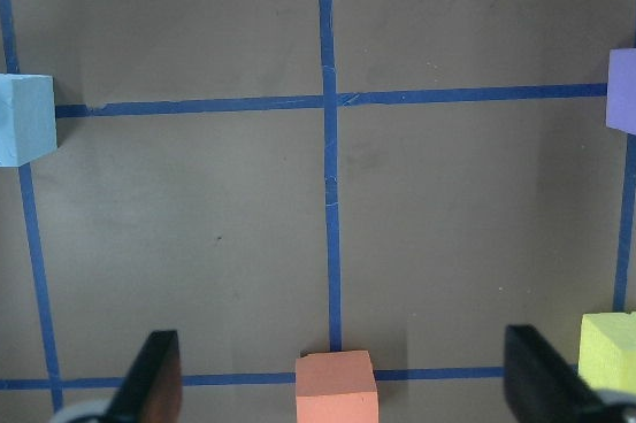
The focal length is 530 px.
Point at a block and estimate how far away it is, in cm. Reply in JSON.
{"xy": [336, 383], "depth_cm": 41.0}
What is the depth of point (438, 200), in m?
0.43
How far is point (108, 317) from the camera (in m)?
0.45
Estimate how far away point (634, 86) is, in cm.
37.5
